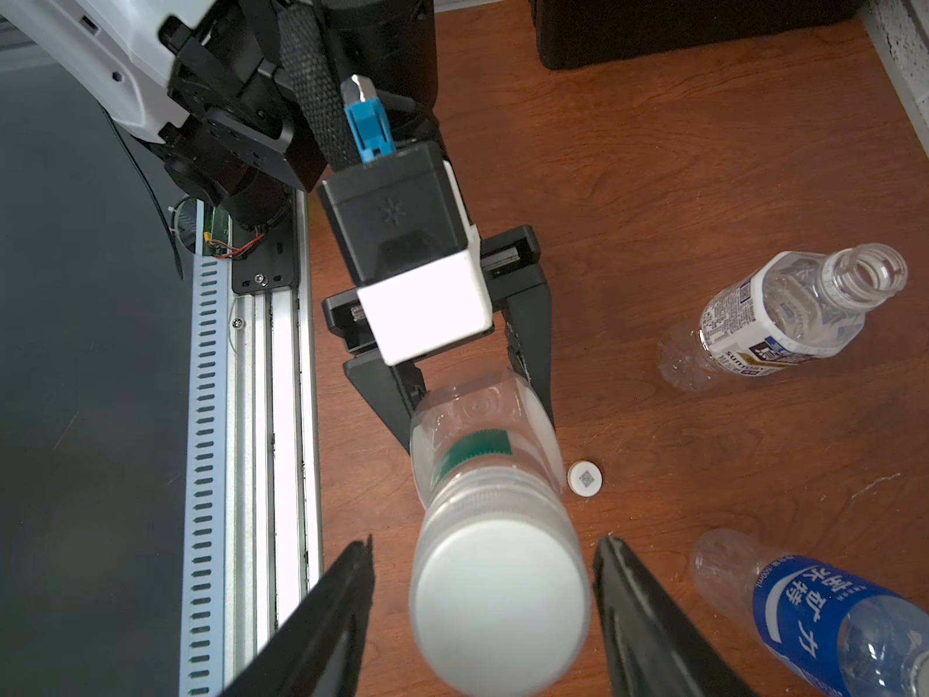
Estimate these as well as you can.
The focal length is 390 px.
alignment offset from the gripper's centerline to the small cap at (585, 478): right by 9.0 centimeters, then down by 18.3 centimeters
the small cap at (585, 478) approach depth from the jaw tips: 21.3 centimeters
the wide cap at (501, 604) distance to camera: 8.0 centimeters
